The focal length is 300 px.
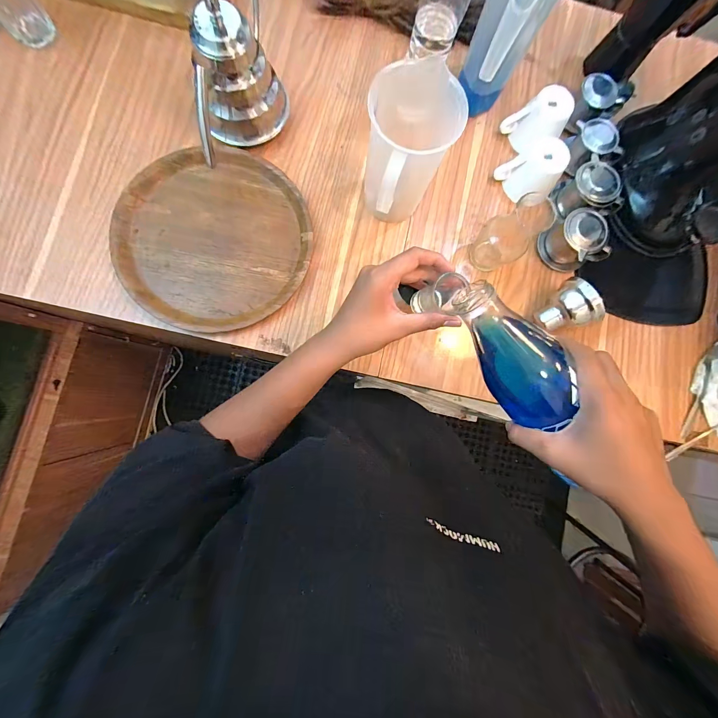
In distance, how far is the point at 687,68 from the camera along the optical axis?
0.573 metres

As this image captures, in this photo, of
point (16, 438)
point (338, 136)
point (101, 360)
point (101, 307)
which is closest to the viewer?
point (101, 307)

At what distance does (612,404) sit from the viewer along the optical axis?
0.265 m

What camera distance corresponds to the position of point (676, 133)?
48.5 centimetres

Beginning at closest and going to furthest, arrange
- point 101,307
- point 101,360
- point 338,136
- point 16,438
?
1. point 101,307
2. point 338,136
3. point 16,438
4. point 101,360

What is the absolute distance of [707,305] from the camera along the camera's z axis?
0.552 meters

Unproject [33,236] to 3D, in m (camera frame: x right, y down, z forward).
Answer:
(-0.499, -0.188, 0.467)

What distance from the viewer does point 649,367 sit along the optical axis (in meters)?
0.533

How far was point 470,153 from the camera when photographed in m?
0.540

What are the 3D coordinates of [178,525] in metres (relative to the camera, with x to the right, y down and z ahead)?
(-0.146, 0.134, 0.246)

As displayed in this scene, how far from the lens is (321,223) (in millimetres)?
505

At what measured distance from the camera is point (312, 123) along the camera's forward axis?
518 millimetres

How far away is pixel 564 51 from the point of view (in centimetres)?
57.7

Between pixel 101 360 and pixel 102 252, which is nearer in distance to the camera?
pixel 102 252

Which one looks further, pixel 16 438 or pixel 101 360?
pixel 101 360

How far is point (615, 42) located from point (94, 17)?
33.97 inches

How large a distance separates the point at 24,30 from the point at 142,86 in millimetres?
170

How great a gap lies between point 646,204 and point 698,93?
151mm

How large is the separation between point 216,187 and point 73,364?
0.865 meters

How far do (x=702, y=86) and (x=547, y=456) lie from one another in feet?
2.029

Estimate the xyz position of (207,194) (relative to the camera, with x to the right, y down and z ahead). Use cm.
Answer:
(-23.7, -25.6, 47.5)

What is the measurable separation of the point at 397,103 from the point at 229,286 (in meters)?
0.420
